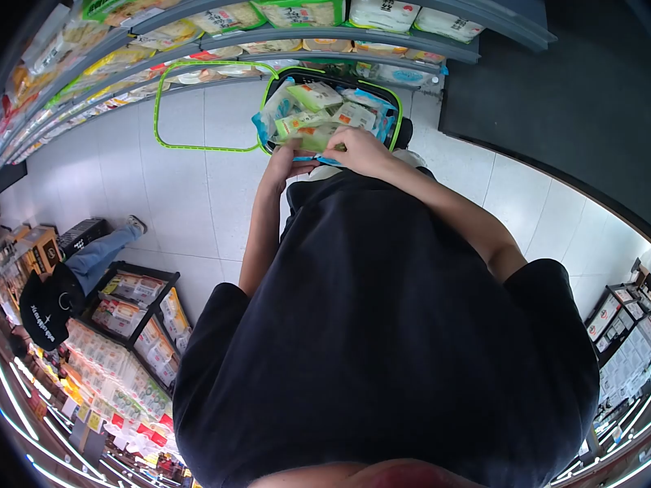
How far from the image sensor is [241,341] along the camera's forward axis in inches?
9.05

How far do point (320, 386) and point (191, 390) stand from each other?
0.469ft

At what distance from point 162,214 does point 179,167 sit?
1.572ft

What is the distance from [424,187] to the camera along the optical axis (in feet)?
1.16

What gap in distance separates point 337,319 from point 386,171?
0.829 ft

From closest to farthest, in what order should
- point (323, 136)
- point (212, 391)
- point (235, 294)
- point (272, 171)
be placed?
point (212, 391) < point (235, 294) < point (272, 171) < point (323, 136)

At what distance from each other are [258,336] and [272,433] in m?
0.10

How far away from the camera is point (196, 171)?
58.31 inches

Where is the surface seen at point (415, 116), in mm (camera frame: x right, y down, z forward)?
(491, -718, 1203)

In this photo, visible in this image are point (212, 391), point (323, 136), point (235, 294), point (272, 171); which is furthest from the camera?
point (323, 136)

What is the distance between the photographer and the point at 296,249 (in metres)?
0.31

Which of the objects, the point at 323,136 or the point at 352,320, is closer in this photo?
the point at 352,320

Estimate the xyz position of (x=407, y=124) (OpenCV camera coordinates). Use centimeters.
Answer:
(43.1, -64.7, 118.3)

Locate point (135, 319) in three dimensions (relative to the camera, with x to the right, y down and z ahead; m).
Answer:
(-1.556, 0.608, 1.521)

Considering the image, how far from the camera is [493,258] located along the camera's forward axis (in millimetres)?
311

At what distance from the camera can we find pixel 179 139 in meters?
1.37

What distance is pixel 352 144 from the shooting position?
0.39 meters

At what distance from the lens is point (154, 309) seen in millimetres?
1622

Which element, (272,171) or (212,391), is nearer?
(212,391)

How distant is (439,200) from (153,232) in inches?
89.56

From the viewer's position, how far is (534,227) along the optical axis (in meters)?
1.44

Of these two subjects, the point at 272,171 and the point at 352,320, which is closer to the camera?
the point at 352,320

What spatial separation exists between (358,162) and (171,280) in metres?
2.14
